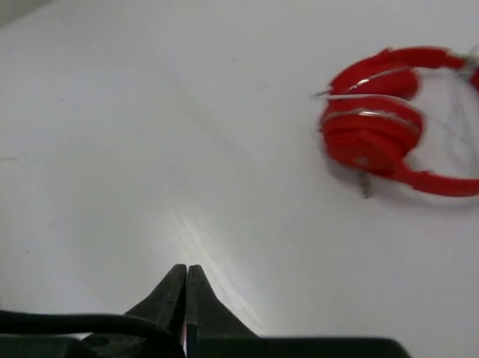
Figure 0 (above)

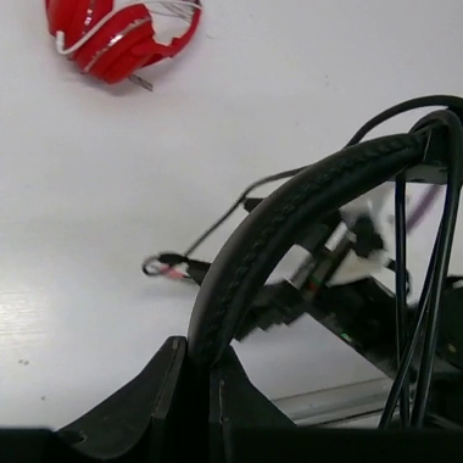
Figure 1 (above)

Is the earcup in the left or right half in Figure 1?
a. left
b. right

a

